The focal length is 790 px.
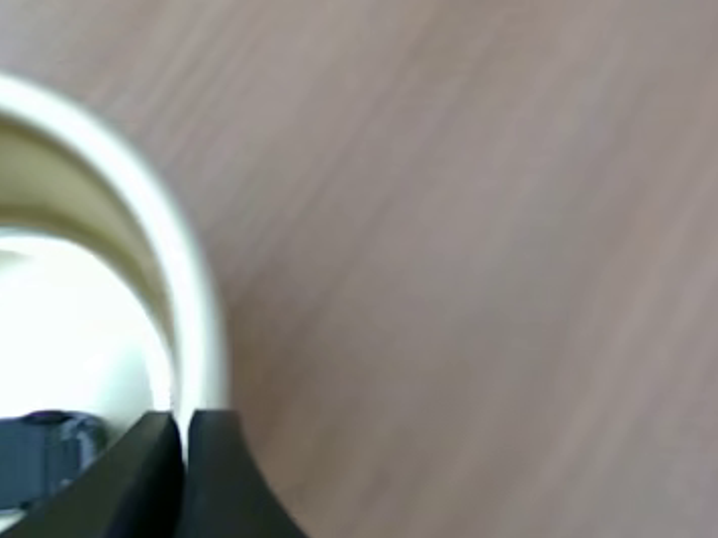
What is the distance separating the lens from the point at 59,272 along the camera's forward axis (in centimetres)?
20.2

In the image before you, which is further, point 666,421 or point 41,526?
point 666,421

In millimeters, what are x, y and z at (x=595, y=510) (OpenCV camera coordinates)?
(66, 68, 233)

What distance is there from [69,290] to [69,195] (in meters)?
0.031

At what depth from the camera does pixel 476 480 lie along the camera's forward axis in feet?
0.769

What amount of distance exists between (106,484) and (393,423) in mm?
156

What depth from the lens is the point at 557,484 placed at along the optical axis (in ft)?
0.771

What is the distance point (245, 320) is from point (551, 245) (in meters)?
0.099

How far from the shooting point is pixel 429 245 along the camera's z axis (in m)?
0.254

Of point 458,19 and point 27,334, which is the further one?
point 458,19

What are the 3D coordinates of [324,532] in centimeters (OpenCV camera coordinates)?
(-1.0, 7.5, 22.8)

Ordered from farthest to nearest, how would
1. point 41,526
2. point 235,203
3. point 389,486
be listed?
point 235,203 > point 389,486 > point 41,526

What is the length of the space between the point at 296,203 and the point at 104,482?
0.173 metres

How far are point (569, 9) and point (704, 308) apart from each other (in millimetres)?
112

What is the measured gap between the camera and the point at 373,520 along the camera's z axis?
230 millimetres

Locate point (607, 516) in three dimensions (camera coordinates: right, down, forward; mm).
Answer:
(70, 70, 233)

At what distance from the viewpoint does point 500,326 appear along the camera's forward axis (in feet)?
0.812

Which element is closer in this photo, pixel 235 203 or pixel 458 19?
pixel 235 203

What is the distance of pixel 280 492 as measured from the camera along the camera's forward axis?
0.757ft

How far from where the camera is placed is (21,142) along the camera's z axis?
0.169m

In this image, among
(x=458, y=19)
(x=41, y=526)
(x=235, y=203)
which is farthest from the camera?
(x=458, y=19)

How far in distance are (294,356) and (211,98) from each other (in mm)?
94

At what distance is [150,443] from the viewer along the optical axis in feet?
0.338
